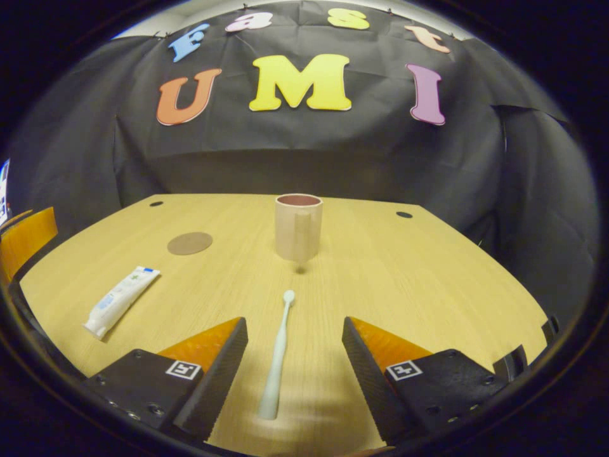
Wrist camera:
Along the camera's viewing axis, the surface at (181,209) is 57 cm out.
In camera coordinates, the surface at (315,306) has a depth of 23 cm.
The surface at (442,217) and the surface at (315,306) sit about 77 cm from each other.
